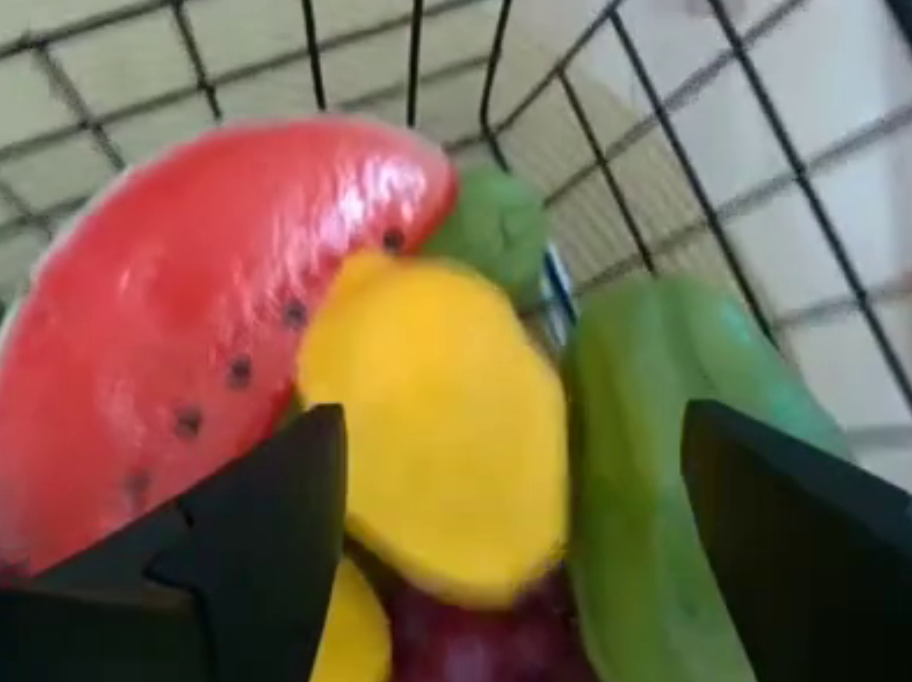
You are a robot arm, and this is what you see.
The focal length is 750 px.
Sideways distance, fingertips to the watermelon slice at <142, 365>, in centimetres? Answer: It's 7.7 centimetres left.
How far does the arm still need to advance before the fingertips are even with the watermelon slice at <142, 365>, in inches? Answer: 2.2 inches in the pointing direction.
